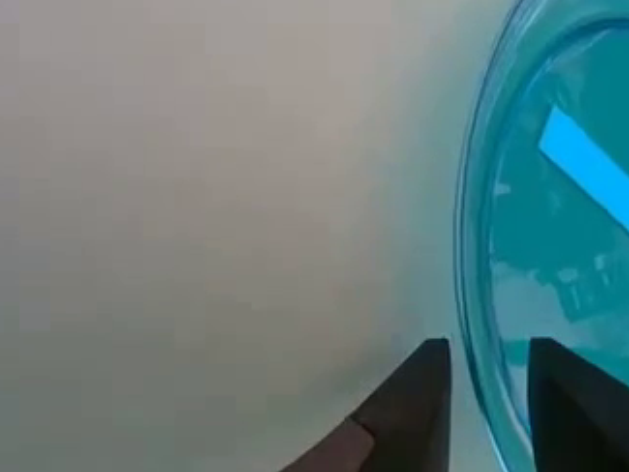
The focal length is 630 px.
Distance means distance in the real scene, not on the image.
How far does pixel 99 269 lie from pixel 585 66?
11.0cm

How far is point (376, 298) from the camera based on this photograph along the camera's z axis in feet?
0.384

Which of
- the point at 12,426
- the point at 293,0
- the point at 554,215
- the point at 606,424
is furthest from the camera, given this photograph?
the point at 554,215

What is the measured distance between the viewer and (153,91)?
0.101 metres

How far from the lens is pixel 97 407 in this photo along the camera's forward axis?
96 millimetres

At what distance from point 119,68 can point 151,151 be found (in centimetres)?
1.3

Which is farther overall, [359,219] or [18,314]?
[359,219]

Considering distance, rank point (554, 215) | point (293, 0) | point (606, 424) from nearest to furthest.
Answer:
point (606, 424), point (293, 0), point (554, 215)

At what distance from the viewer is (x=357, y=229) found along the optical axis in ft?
0.379

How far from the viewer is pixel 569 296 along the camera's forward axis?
13.3 centimetres

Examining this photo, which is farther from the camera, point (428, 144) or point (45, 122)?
point (428, 144)

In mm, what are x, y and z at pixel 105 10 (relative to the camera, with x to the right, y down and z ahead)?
(-29, -33, 98)

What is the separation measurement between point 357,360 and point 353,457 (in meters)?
0.051

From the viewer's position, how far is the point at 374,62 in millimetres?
118

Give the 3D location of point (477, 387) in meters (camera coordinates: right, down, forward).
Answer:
(0.033, 0.031, 0.124)

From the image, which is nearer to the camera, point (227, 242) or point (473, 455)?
point (227, 242)

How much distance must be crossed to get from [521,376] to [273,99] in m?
0.075

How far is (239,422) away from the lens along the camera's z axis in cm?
10.5

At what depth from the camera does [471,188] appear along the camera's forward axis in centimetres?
12.6

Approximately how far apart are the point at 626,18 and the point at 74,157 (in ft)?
0.406

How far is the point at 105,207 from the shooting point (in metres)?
0.097

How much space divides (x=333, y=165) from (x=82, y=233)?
0.139 ft

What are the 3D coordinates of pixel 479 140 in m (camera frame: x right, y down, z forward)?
(0.034, -0.020, 0.127)
